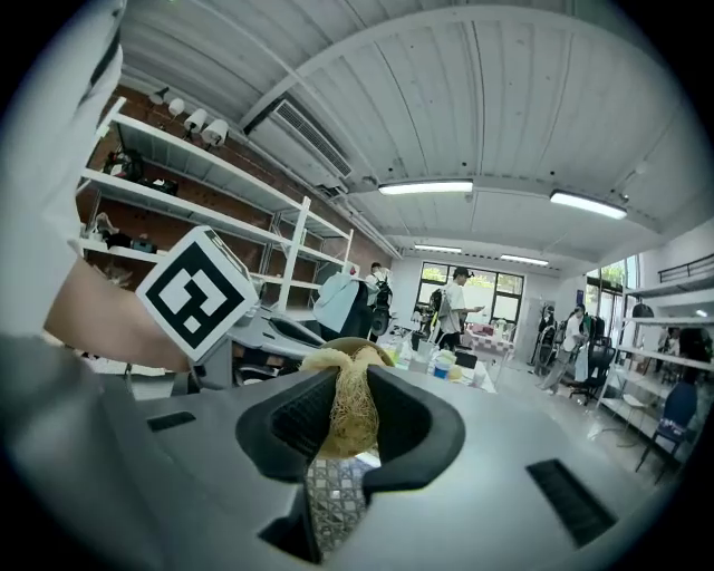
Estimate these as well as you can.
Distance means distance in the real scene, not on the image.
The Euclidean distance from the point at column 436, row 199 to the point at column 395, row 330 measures thirteen feet.
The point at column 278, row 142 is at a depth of five feet.
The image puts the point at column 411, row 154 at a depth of six feet.
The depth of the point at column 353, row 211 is ten feet.
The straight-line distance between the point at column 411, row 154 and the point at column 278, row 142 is five feet.
